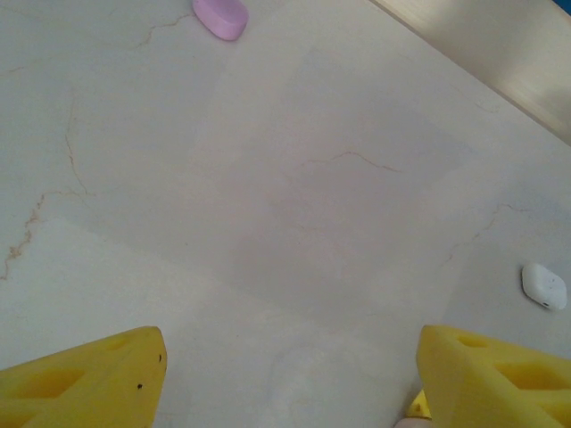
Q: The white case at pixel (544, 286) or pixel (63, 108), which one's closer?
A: pixel (63, 108)
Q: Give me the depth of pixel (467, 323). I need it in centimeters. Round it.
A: 35 centimetres
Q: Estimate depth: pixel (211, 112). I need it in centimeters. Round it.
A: 31 centimetres
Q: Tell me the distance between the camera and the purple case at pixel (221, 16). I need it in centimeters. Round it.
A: 33 centimetres
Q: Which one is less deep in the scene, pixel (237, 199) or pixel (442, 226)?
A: pixel (237, 199)
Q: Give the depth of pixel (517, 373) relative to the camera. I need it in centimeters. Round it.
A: 7 centimetres
